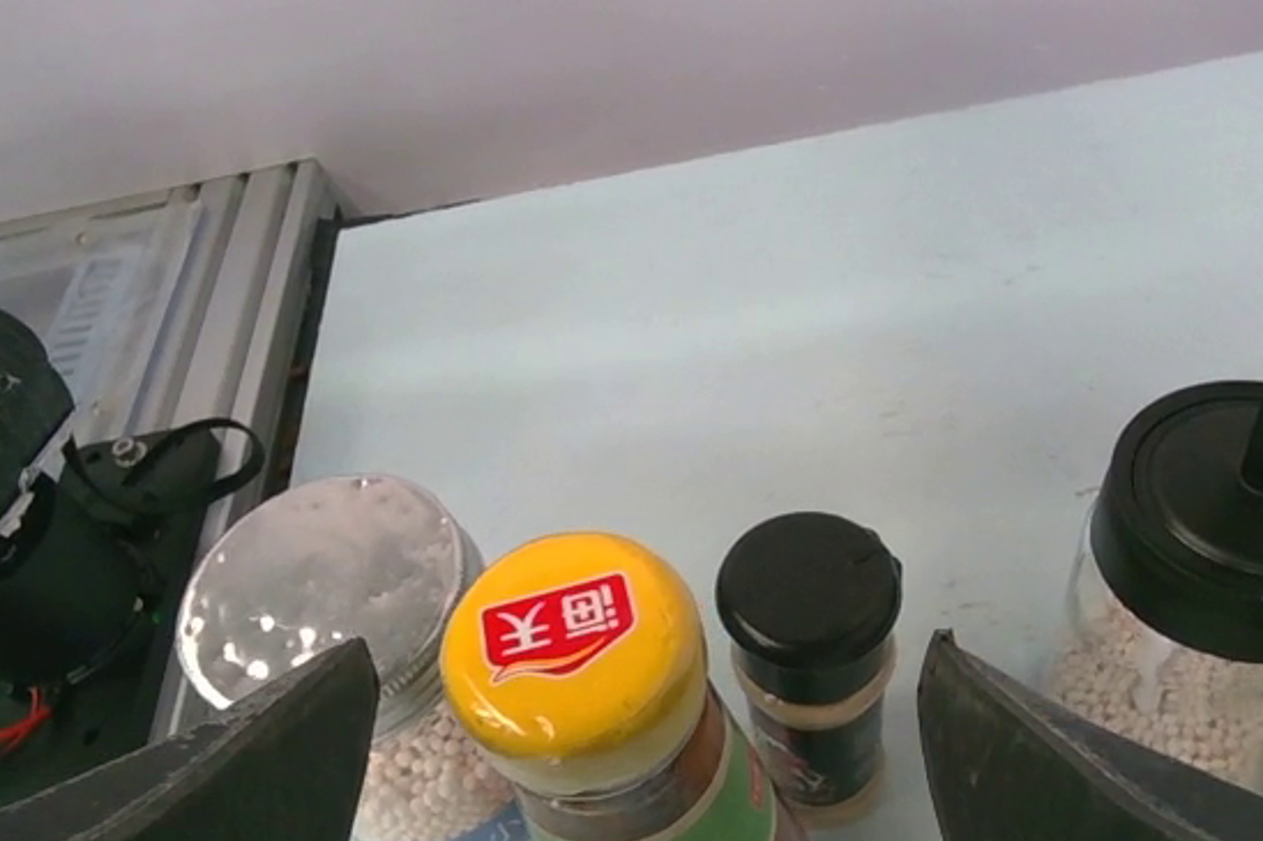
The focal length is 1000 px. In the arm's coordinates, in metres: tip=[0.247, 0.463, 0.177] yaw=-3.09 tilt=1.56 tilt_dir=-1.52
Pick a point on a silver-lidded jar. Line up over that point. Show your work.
Silver-lidded jar: at (335, 574)
Spot straight below the gripper: (642, 665)
Error right in the image ≈ -0.061 m
Error up in the image ≈ 0.033 m
Image right, in the arm's axes = (cos(yaw), sin(yaw)) = (cos(-3.09), sin(-3.09)) = (-0.999, -0.052)
Image up, in the arm's axes = (-sin(yaw), cos(yaw)) = (0.052, -0.999)
Move = error right × image right + error up × image up = -0.061 × (-0.999, -0.052) + 0.033 × (0.052, -0.999) = (0.063, -0.030) m
New position = tip + move = (0.247, 0.463) + (0.063, -0.030) = (0.310, 0.433) m
Distance to move = √(0.063² + (-0.030)²) = 0.070 m
Already lined up (within 0.02 m)? 0.070 ≥ 0.02, so no
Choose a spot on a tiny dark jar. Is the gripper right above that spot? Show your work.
Tiny dark jar: at (810, 657)
Spot straight below the gripper: (642, 665)
Error right in the image ≈ 0.026 m
Error up in the image ≈ 0.035 m
Image right, in the arm's axes = (cos(yaw), sin(yaw)) = (cos(-3.09), sin(-3.09)) = (-0.999, -0.052)
Image up, in the arm's axes = (-sin(yaw), cos(yaw)) = (0.052, -0.999)
Move = error right × image right + error up × image up = 0.026 × (-0.999, -0.052) + 0.035 × (0.052, -0.999) = (-0.024, -0.036) m
New position = tip + move = (0.247, 0.463) + (-0.024, -0.036) = (0.223, 0.427) m
Distance to move = √((-0.024)² + (-0.036)²) = 0.043 m
Lined up (within 0.02 m)? 0.043 ≥ 0.02, so no
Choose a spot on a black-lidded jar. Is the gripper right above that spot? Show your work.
Black-lidded jar: at (1259, 519)
Spot straight below the gripper: (642, 665)
Error right in the image ≈ 0.121 m
Error up in the image ≈ 0.053 m
Image right, in the arm's axes = (cos(yaw), sin(yaw)) = (cos(-3.09), sin(-3.09)) = (-0.999, -0.052)
Image up, in the arm's axes = (-sin(yaw), cos(yaw)) = (0.052, -0.999)
Move = error right × image right + error up × image up = 0.121 × (-0.999, -0.052) + 0.053 × (0.052, -0.999) = (-0.118, -0.059) m
New position = tip + move = (0.247, 0.463) + (-0.118, -0.059) = (0.129, 0.404) m
Distance to move = √((-0.118)² + (-0.059)²) = 0.132 m
Lined up (within 0.02 m)? 0.132 ≥ 0.02, so no
